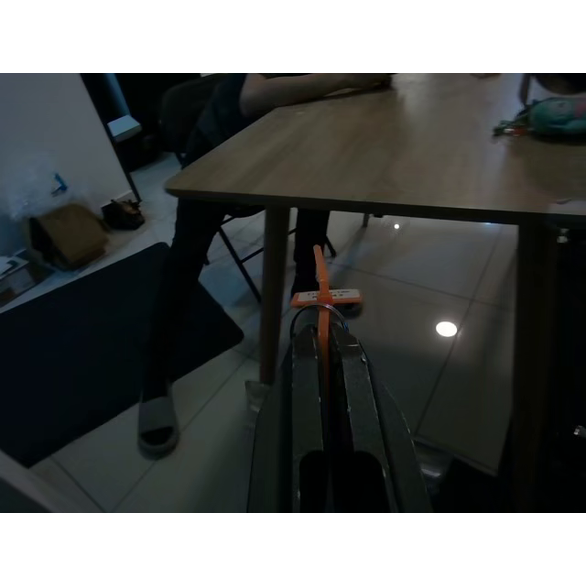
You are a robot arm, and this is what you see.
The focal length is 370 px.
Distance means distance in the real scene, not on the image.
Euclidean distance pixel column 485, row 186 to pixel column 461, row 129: 204 millimeters
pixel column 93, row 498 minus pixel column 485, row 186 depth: 484 millimeters
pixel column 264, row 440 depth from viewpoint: 70 millimeters
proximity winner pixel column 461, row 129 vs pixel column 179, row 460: Pixel column 461, row 129
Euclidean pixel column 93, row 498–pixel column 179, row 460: 225 millimeters
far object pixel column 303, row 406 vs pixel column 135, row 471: Pixel column 135, row 471
